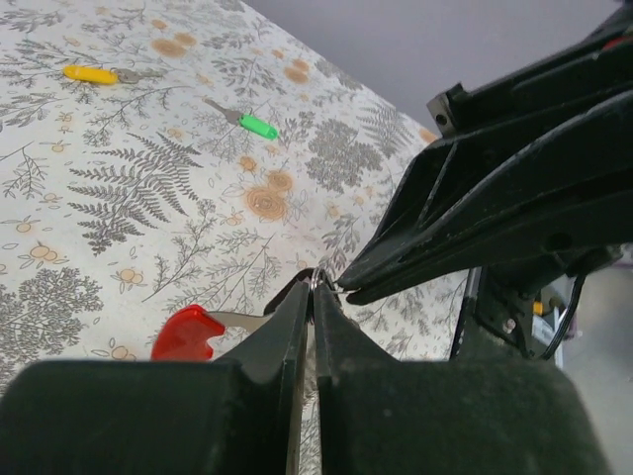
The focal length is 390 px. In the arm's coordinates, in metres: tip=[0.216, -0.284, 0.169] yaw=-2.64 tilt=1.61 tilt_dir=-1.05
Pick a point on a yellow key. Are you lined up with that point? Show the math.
Yellow key: pixel (80, 73)
Where the gripper would land if it went straight down: (217, 414)
Gap right in the picture ≈ -0.197 m
Gap up in the picture ≈ 0.301 m
Picture right, in the arm's axes = (cos(yaw), sin(yaw)) = (cos(-2.64), sin(-2.64)) = (-0.877, -0.481)
Picture up, in the arm's axes = (-sin(yaw), cos(yaw)) = (0.481, -0.877)
Move = gap right * picture right + gap up * picture up = -0.197 * (-0.877, -0.481) + 0.301 * (0.481, -0.877) = (0.318, -0.169) m
Goal = tip + move = (0.216, -0.284) + (0.318, -0.169) = (0.534, -0.453) m
Distance to move = sqrt(0.318^2 + (-0.169)^2) = 0.360 m
Lined up (within 0.02 m)? 0.360 >= 0.02, so no
